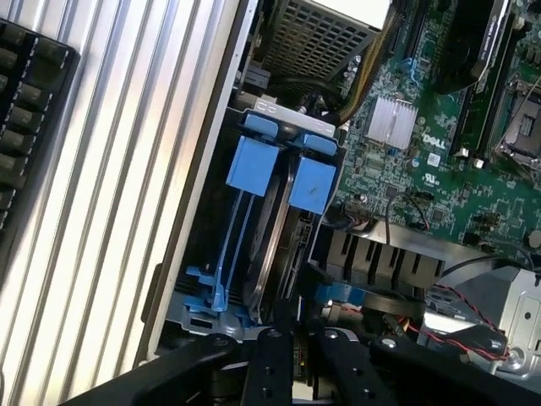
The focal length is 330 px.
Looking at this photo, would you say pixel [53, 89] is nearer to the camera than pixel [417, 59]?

yep

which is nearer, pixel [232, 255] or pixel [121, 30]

pixel [232, 255]

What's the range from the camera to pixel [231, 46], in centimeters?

15.3

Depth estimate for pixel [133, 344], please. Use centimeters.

32.9

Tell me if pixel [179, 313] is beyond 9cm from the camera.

yep

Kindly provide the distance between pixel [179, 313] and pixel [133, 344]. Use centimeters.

18.8

